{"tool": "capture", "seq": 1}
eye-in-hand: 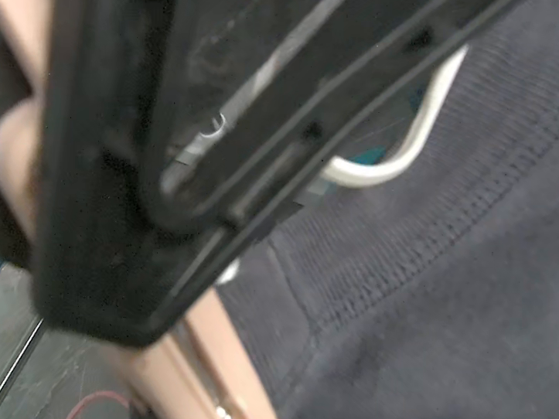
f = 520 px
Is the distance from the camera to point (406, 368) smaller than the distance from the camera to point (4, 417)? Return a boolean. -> True
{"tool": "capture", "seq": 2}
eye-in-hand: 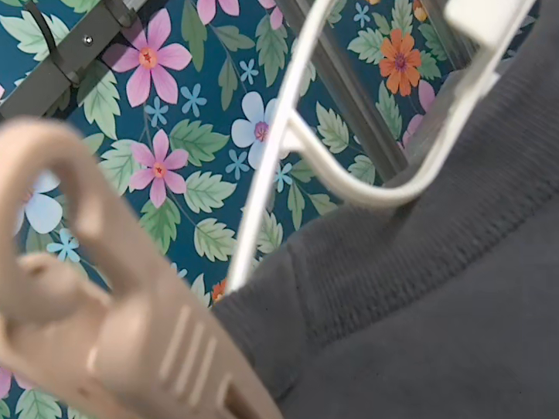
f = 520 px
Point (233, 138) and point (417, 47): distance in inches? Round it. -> Close to 14 inches.
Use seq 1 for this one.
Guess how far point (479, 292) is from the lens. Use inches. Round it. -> Looks like 4 inches.
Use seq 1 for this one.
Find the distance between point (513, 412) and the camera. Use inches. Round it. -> 4 inches.
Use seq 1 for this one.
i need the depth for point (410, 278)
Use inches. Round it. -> Around 4 inches.
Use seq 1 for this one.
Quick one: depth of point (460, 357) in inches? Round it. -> Point (460, 357) sits about 4 inches away.
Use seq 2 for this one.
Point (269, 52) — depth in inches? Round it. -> That's 26 inches.
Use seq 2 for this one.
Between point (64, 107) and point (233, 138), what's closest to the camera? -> Should be point (64, 107).
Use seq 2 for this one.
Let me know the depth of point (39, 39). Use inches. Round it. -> 19 inches.
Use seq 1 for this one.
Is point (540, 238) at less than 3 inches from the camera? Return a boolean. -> False
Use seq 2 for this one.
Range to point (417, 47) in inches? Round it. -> It's 33 inches away.
